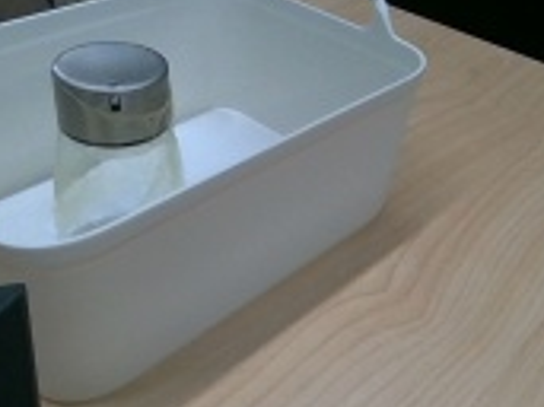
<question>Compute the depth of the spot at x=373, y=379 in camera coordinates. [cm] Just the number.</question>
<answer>31.5</answer>
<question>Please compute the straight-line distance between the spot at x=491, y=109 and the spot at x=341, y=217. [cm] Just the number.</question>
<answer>22.6</answer>
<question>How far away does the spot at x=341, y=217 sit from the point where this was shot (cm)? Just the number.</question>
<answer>37.8</answer>
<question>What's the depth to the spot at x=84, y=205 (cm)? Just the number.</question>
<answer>31.9</answer>
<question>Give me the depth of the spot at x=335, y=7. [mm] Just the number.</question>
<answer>689</answer>
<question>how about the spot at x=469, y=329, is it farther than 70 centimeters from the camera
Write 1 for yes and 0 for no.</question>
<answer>0</answer>
